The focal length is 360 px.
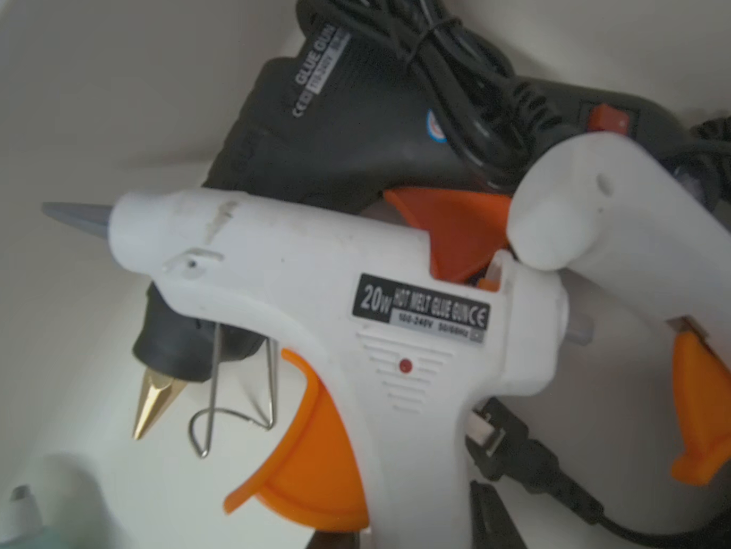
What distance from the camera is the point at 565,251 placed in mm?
70

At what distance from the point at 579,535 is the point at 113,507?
168 millimetres

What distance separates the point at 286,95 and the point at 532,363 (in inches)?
3.85

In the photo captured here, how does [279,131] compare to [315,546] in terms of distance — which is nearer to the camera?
[315,546]

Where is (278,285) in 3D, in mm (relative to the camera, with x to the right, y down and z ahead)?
(-18, 2, 76)

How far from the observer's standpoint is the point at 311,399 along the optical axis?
0.08 metres

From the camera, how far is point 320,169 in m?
0.11

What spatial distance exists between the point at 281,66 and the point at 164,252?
0.07m

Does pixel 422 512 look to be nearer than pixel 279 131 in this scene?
Yes

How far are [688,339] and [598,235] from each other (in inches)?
1.38

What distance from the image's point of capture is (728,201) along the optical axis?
0.319 feet

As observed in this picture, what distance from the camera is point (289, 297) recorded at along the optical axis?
7.5 cm

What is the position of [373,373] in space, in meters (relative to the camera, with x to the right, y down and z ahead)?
(0.002, 0.018, 0.069)

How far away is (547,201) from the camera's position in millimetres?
69

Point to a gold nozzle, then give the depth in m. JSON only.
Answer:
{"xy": [157, 398], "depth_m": 0.115}

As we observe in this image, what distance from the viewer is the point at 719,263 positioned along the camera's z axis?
0.07 metres

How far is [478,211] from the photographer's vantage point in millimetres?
104
